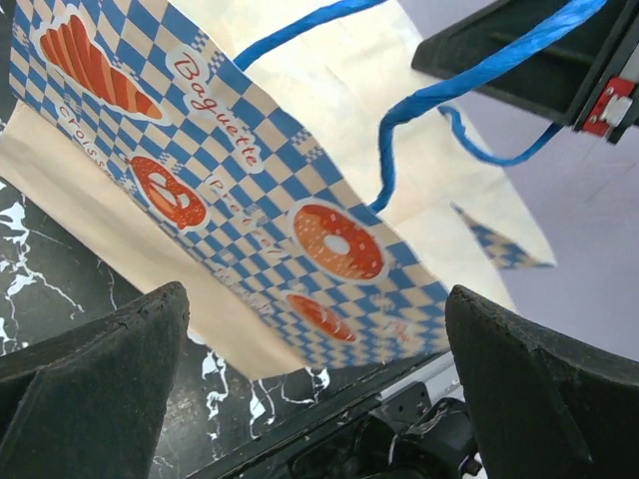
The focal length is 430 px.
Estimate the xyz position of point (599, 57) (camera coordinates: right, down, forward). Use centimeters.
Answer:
(10.2, -6.7, 15.6)

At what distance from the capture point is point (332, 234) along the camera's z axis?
18.8cm

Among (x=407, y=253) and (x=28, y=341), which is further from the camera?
(x=28, y=341)

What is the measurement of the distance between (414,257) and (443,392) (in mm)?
435

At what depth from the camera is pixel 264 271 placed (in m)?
0.250

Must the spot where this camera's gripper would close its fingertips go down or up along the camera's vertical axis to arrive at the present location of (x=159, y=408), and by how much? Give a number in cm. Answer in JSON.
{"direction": "down", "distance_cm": 2.9}

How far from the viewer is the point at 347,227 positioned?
0.179m

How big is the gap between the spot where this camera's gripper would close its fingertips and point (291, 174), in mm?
53

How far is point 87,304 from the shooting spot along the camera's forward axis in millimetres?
340

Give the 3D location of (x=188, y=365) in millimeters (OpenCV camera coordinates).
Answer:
(-114, 110, 375)

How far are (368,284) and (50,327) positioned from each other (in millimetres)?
259

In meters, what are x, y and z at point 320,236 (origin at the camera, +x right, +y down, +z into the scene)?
(0.001, -0.002, 0.195)

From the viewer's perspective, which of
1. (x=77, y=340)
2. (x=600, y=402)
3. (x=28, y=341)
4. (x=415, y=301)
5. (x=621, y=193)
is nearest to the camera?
(x=600, y=402)

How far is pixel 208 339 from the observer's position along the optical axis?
0.370 metres

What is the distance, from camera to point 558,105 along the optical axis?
17.0 centimetres

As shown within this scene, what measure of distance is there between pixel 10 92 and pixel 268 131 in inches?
11.65

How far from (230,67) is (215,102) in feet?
0.067

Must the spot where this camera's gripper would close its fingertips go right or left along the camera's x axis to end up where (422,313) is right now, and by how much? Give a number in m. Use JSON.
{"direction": "right", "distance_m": 0.049}

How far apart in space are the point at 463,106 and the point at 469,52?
44.2 cm

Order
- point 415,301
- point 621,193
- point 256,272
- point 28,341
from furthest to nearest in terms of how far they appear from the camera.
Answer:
point 621,193, point 28,341, point 256,272, point 415,301

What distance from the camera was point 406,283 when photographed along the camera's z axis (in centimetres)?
18.8

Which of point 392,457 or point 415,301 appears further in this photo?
point 392,457

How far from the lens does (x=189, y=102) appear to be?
17.3 cm

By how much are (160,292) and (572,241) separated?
53.9 centimetres

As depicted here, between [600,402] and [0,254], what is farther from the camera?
[0,254]

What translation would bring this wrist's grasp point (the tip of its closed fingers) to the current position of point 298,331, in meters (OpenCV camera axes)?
(-0.013, 0.043, 0.139)

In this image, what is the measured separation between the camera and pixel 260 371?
1.215 ft
